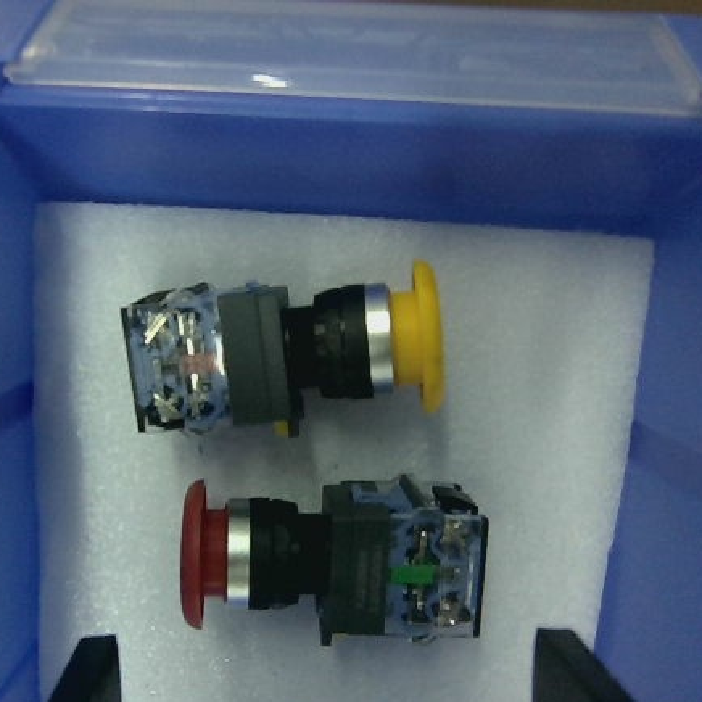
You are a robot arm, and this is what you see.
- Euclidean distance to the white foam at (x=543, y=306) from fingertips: 0.116 meters.
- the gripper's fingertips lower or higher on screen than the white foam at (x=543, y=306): Lower.
